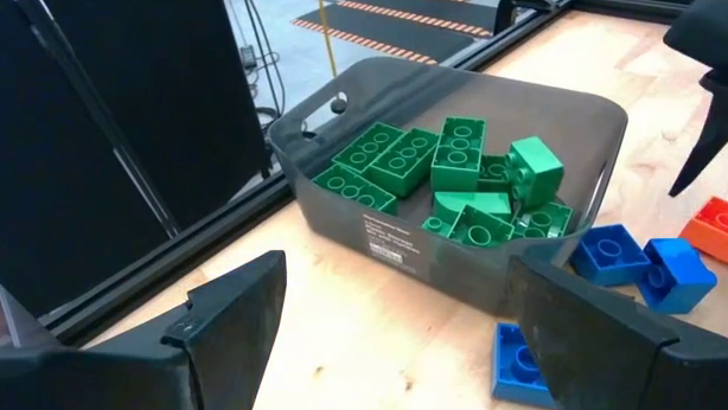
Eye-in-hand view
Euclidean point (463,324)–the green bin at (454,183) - 9 centimeters
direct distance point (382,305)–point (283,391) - 8 centimeters
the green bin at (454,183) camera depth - 26 centimeters
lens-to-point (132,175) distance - 119 centimeters
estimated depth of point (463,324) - 23 centimeters
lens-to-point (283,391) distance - 21 centimeters
